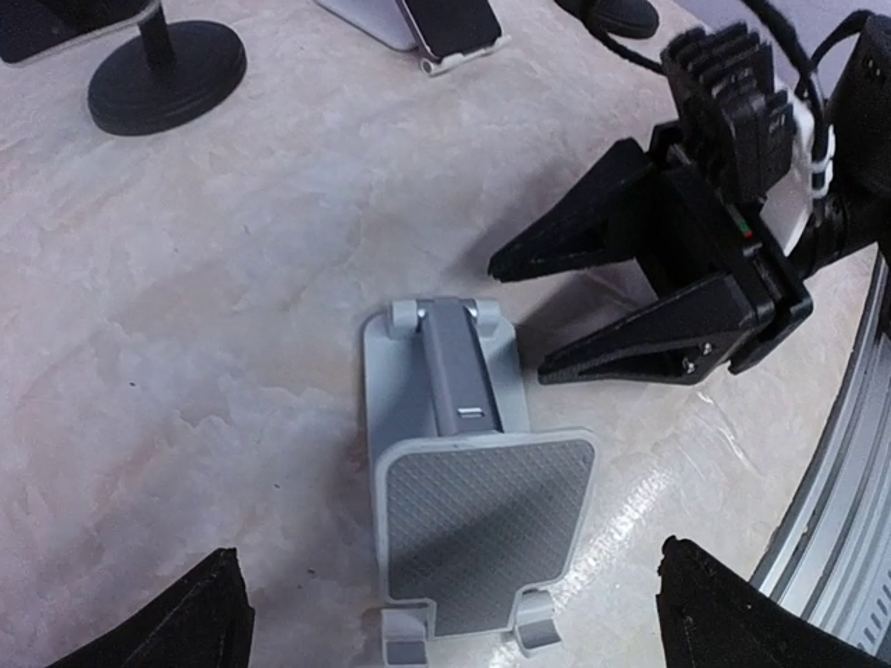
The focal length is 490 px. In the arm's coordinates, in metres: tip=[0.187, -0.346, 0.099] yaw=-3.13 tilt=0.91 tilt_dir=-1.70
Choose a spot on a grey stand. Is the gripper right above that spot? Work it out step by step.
Grey stand: pixel (481, 500)
Going straight down, the gripper lands at: (424, 571)
Offset right in the image: about 0.013 m
Offset up in the image: about 0.020 m
Image right, in the arm's axes = (cos(yaw), sin(yaw)) = (cos(-3.13), sin(-3.13)) = (-1.000, -0.012)
Image up, in the arm's axes = (-sin(yaw), cos(yaw)) = (0.012, -1.000)
Move = offset right * image right + offset up * image up = 0.013 * (-1.000, -0.012) + 0.020 * (0.012, -1.000) = (-0.013, -0.020) m
Goal = tip + move = (0.187, -0.346) + (-0.013, -0.020) = (0.174, -0.366) m
Distance to move = sqrt((-0.013)^2 + (-0.020)^2) = 0.024 m
Lined up (within 0.02 m)? 0.024 >= 0.02, so no
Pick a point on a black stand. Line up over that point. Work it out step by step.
Black stand: pixel (177, 70)
Going straight down, the gripper lands at: (424, 571)
Offset right in the image: about -0.156 m
Offset up in the image: about 0.266 m
Image right, in the arm's axes = (cos(yaw), sin(yaw)) = (cos(-3.13), sin(-3.13)) = (-1.000, -0.012)
Image up, in the arm's axes = (-sin(yaw), cos(yaw)) = (0.012, -1.000)
Move = offset right * image right + offset up * image up = -0.156 * (-1.000, -0.012) + 0.266 * (0.012, -1.000) = (0.159, -0.264) m
Goal = tip + move = (0.187, -0.346) + (0.159, -0.264) = (0.346, -0.610) m
Distance to move = sqrt(0.159^2 + (-0.264)^2) = 0.308 m
Lined up already (within 0.02 m)? 0.308 >= 0.02, so no
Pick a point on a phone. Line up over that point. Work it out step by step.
Phone: pixel (455, 27)
Going straight down, the gripper lands at: (424, 571)
Offset right in the image: about 0.021 m
Offset up in the image: about 0.307 m
Image right, in the arm's axes = (cos(yaw), sin(yaw)) = (cos(-3.13), sin(-3.13)) = (-1.000, -0.012)
Image up, in the arm's axes = (-sin(yaw), cos(yaw)) = (0.012, -1.000)
Move = offset right * image right + offset up * image up = 0.021 * (-1.000, -0.012) + 0.307 * (0.012, -1.000) = (-0.017, -0.307) m
Goal = tip + move = (0.187, -0.346) + (-0.017, -0.307) = (0.170, -0.653) m
Distance to move = sqrt((-0.017)^2 + (-0.307)^2) = 0.307 m
Lined up already (within 0.02 m)? 0.307 >= 0.02, so no
